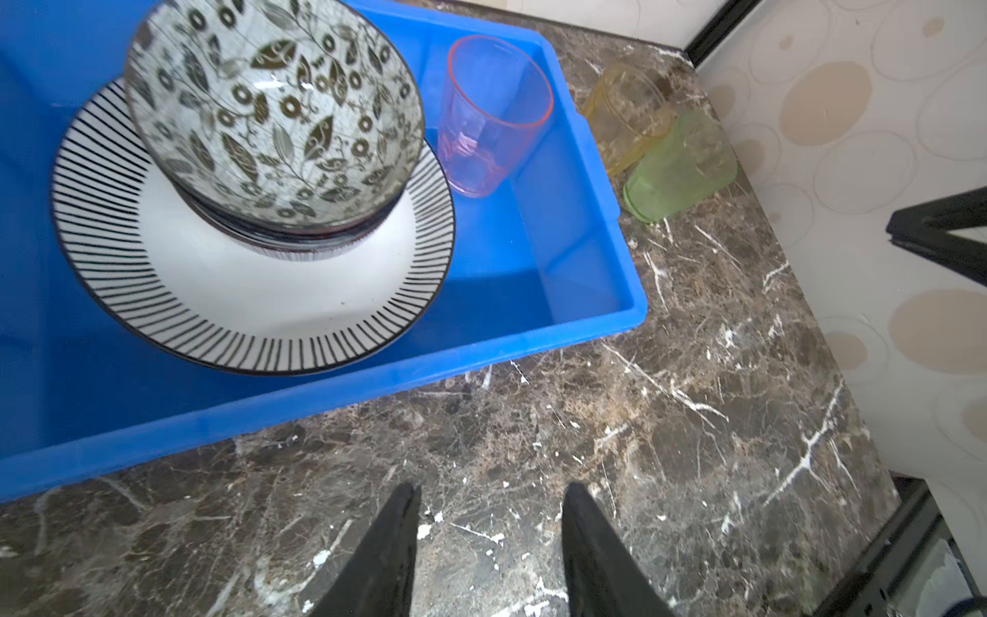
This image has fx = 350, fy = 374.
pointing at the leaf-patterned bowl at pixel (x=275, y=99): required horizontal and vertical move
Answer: left 4.6 inches, up 3.9 inches
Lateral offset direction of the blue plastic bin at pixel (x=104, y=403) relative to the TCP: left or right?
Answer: left
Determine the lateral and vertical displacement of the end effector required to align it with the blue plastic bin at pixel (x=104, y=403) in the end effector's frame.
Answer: left 8.4 inches, down 1.7 inches
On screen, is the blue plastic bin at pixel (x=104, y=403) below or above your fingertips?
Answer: above
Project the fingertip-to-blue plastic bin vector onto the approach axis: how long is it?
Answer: 3.6 inches
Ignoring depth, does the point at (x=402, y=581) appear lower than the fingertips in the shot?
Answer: yes
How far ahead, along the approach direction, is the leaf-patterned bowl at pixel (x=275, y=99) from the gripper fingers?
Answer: 6.4 inches
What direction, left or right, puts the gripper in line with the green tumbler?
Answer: right
